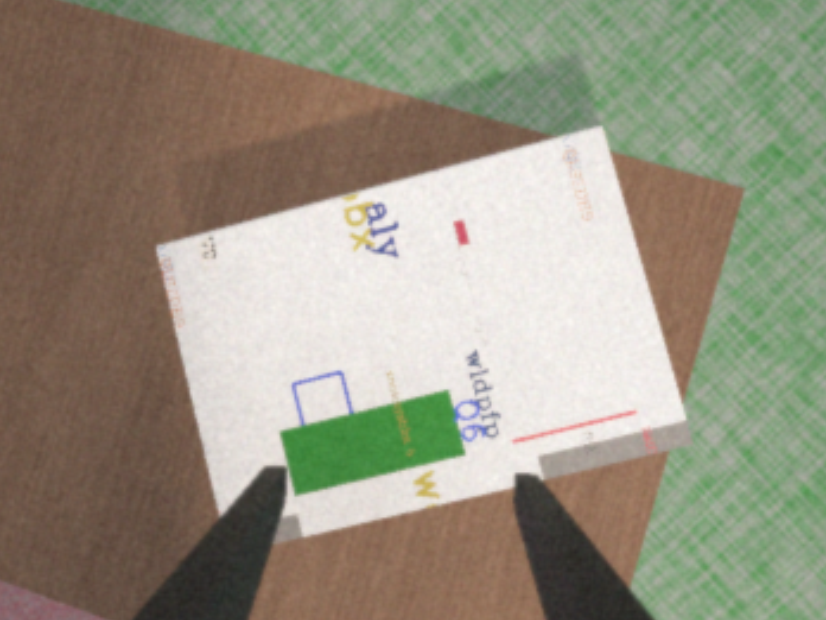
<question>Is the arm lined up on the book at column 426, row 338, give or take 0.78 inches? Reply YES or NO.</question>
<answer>YES.</answer>
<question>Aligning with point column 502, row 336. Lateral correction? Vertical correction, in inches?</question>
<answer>right by 1.5, up by 0.1</answer>
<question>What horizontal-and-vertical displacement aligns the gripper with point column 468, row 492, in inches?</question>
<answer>right by 1.0, down by 2.2</answer>
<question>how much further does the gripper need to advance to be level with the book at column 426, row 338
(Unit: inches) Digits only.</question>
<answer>4.4</answer>
